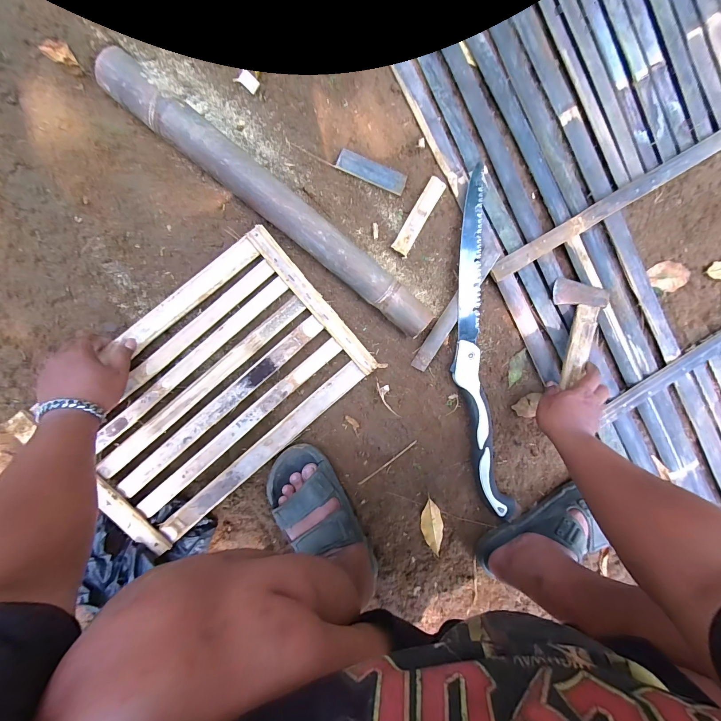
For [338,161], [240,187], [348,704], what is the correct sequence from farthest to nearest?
[338,161]
[240,187]
[348,704]

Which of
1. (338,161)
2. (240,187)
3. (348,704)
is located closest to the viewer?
(348,704)

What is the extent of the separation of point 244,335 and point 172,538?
0.342 m

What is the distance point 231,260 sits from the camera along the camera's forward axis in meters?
0.475

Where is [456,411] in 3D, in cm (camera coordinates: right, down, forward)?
(17.2, 9.1, 54.7)

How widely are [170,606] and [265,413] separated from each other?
33.0cm

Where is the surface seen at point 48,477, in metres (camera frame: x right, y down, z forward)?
(-0.309, 0.116, 0.304)

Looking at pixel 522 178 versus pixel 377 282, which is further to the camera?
pixel 522 178

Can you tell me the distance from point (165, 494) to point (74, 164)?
0.516 m

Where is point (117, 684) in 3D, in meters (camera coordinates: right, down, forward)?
(-0.116, 0.154, 0.146)

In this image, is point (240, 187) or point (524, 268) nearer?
point (240, 187)

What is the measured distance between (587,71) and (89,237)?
83.3 centimetres

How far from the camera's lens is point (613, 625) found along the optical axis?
1.201 ft

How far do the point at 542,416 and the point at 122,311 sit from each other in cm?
68.1

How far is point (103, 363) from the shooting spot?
422mm

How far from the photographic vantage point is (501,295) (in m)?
0.532

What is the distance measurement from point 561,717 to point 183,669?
185 millimetres

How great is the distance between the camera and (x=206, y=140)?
41.9cm

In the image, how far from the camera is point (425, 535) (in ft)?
1.874

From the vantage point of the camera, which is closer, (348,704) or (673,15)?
(348,704)

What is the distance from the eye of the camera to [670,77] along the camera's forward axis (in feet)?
1.679

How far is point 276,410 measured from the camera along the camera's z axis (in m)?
0.519

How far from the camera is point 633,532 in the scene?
29.8 centimetres
